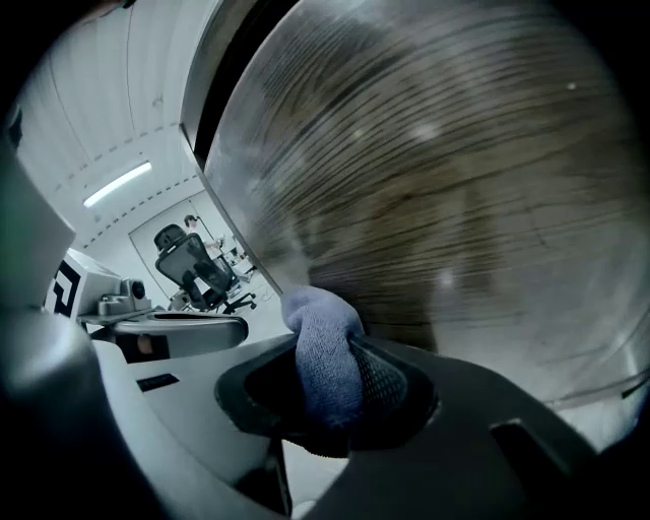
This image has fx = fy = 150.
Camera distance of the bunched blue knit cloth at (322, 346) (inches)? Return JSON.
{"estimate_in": 3.0}

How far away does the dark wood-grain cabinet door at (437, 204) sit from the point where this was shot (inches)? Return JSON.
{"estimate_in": 2.0}

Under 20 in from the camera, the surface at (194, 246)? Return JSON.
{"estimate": false}

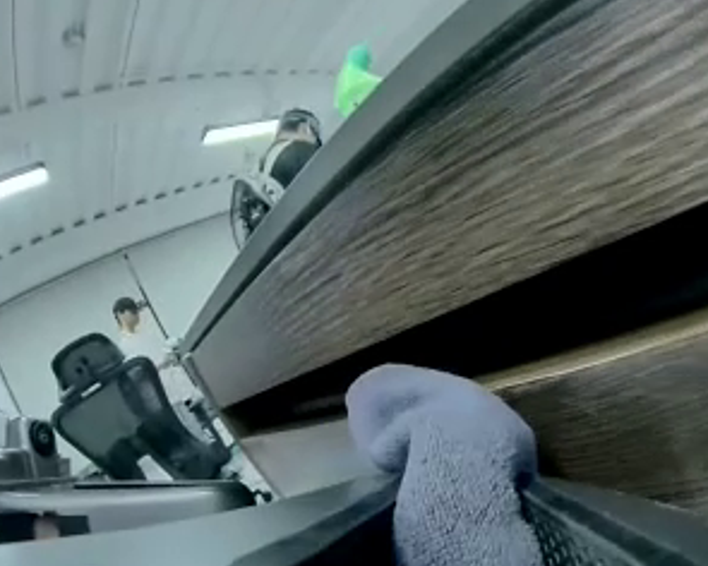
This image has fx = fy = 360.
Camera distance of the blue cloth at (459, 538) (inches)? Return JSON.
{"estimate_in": 2.8}

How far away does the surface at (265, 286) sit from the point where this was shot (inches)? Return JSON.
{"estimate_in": 6.8}

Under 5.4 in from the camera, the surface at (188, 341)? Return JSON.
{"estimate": false}

